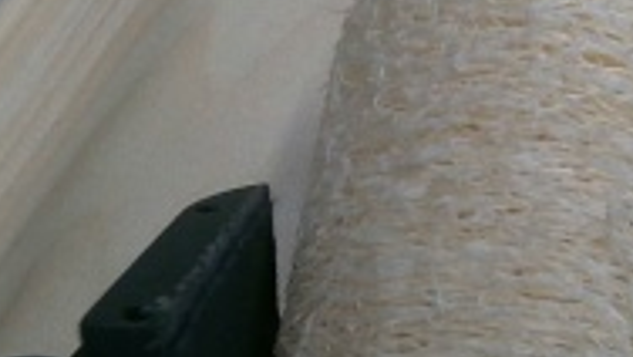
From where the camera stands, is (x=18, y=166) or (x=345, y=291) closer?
(x=345, y=291)

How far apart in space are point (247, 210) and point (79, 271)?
1.89 inches

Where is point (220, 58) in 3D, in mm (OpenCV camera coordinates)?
(-16, -21, 135)

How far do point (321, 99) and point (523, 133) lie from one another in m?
0.063

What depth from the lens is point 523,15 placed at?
0.074 metres

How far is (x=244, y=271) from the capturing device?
0.080m

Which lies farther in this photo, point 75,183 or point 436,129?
point 75,183

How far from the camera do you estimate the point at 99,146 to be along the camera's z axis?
13.0 centimetres

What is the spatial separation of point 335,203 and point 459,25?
23mm

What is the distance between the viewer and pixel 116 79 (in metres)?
0.136

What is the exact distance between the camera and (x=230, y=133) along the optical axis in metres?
0.128

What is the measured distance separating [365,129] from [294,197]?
0.046m

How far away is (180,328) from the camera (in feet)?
0.217

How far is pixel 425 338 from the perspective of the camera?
0.063 meters

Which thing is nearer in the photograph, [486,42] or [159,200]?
[486,42]

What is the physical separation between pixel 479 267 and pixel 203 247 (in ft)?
0.093

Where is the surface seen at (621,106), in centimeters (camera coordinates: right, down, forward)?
(3.1, -0.7, 7.0)

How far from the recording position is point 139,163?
0.128 meters

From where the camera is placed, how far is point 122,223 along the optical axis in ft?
0.405

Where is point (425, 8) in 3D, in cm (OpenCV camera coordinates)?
(1.2, -1.8, 7.8)

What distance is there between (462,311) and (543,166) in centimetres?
1.6
